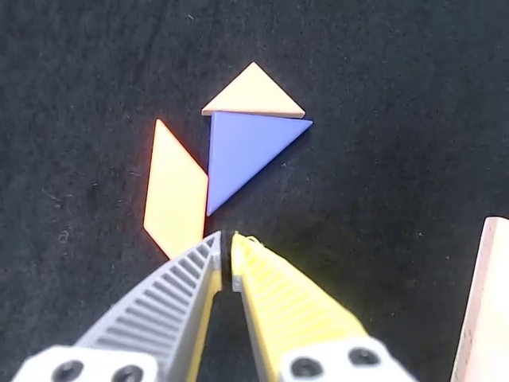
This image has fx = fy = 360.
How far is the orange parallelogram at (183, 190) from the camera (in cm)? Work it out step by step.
Real span ≈ 2.6 cm
Endpoints: (147, 187), (206, 193)
Apparent span = √((206 - 147)² + (193 - 187)²) = 59 px
Distance from the camera = focal length × real span / apparent span = 360 × 2.6 / 59 = 15.9 cm
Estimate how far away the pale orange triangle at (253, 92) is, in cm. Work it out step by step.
Real span ≈ 2.5 cm
Endpoints: (253, 114), (254, 62)
Apparent span = √((254 - 253)² + (114 - 62)²) = 52 px
Distance from the camera = focal length × real span / apparent span = 360 × 2.5 / 52 = 17.3 cm
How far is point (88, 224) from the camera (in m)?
0.156
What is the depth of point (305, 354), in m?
0.074
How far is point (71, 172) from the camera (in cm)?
15.9
